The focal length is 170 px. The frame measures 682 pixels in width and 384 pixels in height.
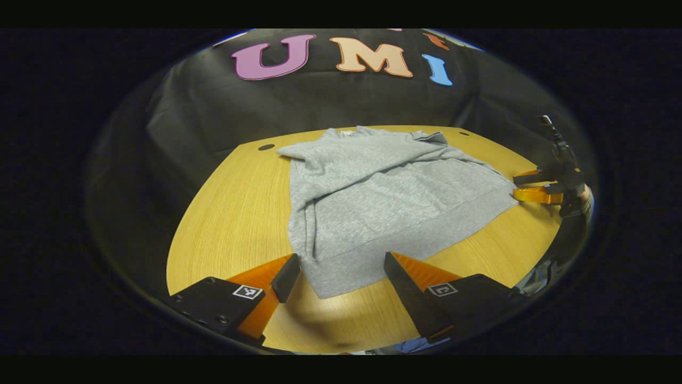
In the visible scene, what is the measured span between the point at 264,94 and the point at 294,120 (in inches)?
6.76

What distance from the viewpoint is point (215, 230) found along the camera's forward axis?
0.195 metres

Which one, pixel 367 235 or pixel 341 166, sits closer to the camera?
pixel 367 235

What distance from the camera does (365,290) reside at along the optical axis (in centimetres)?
13.1

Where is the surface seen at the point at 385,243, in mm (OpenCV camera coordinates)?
(47, 57, 169)

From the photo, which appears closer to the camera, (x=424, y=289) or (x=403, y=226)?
(x=424, y=289)

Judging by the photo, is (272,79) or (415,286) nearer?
(415,286)

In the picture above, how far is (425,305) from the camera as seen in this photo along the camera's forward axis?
6.3 cm

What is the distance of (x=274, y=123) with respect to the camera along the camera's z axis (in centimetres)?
55.7

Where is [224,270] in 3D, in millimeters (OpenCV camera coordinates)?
(-132, 95, 142)

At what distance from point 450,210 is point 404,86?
693 mm

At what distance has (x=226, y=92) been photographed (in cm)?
38.8

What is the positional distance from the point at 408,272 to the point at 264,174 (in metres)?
0.319

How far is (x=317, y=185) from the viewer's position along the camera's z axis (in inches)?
10.04

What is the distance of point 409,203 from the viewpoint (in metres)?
0.216

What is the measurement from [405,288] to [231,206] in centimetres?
27.6

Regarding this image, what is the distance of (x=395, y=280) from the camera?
113 millimetres
